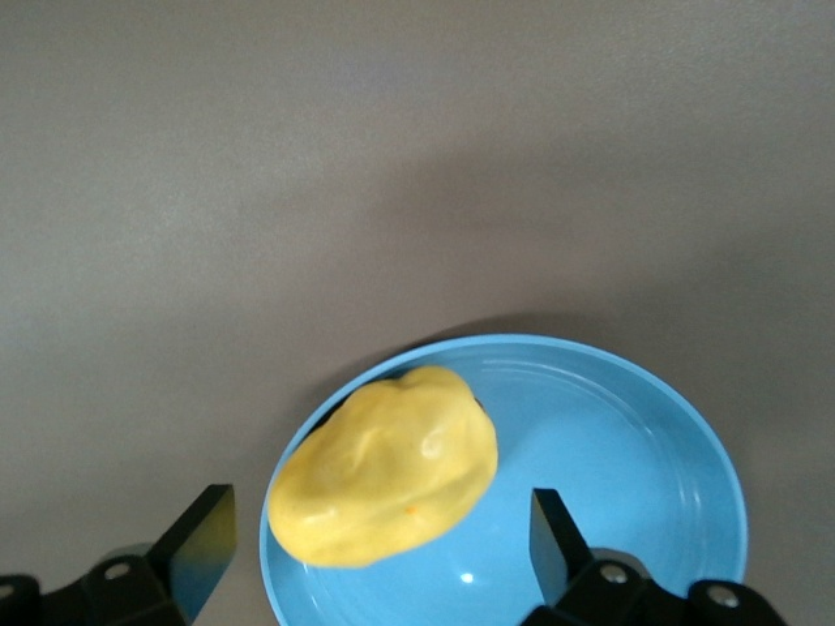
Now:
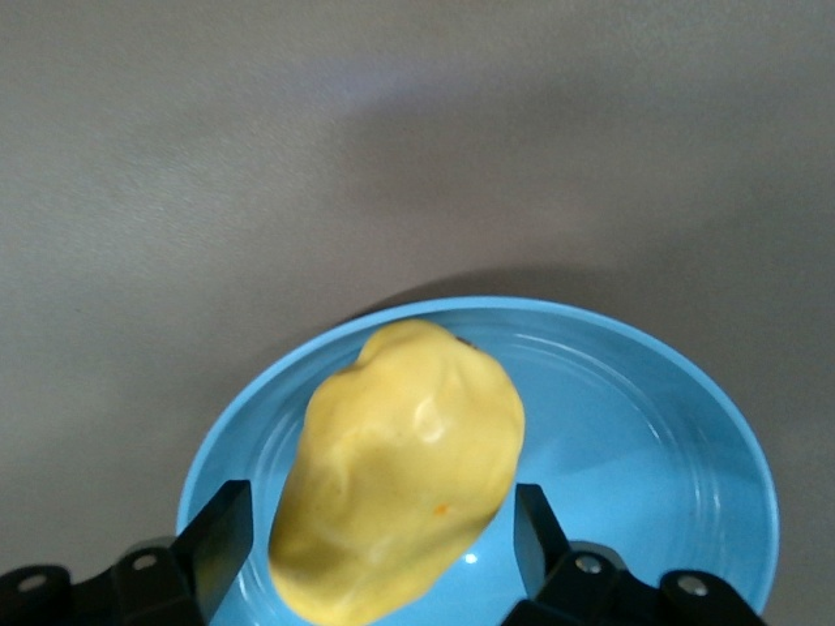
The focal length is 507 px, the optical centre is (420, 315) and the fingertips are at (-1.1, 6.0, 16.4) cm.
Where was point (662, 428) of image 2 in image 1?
[653, 444]
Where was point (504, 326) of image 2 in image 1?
[523, 356]
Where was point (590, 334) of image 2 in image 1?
[594, 365]
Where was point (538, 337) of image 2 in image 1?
[550, 366]
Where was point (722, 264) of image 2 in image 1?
[700, 312]
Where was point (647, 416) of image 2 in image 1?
[641, 434]
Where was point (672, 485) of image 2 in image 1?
[662, 494]
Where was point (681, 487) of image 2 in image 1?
[669, 495]
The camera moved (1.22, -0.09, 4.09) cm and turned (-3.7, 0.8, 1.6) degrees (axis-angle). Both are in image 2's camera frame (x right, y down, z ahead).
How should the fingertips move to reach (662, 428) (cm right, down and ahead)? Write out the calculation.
Same point in image 1: (653, 444)
Lens distortion: small
Corrected for the turn = (653, 444) rotated by (3.7, -0.8, -1.6) degrees = (644, 403)
Disparity in y = 403 − 428 = -25 px
Pixels from centre = 403 − 315 = 88 px
Depth = (focal length × move down − pixels from centre × move ahead) ÷ disparity = (507 × (-0.09) − 88 × 4.09) ÷ (-25) = (-45.63 − 359.92) ÷ (-25) = -405.55 ÷ (-25) = 16.2 cm
Right of the camera = (x − centre x) × depth ÷ focal length = (662 − 420) × 16.2 ÷ 507 = 7.7 cm
Down from the camera = (y − centre y) × depth ÷ focal length = (428 − 315) × 16.2 ÷ 507 = 3.6 cm
From the fingertips = (right, down, depth) − fingertips = (7.7, 3.6, 16.2) − (-1.1, 6.0, 16.4) = (8.8, -2.4, -0.2) cm
Would the fingertips close on that exact spot? no
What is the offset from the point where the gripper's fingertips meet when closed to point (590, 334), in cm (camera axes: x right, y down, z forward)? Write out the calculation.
Same point in image 1: (594, 365)
Lens distortion: small
Corrected for the turn = (594, 365) rotated by (3.7, -0.8, -1.6) degrees = (586, 327)
Disparity in y = 327 − 334 = -7 px, too small to triangulate
Depth by eye ≈ 15.3 cm
Right of the camera = (x − centre x) × depth ÷ focal length = (590 − 420) × 15.3 ÷ 507 = 5.1 cm
Down from the camera = (y − centre y) × depth ÷ focal length = (334 − 315) × 15.3 ÷ 507 = 0.6 cm
From the fingertips = (right, down, depth) − fingertips = (5.1, 0.6, 15.3) − (-1.1, 6.0, 16.4) = (6.2, -5.4, -1.1) cm
Would the fingertips close on that exact spot? no
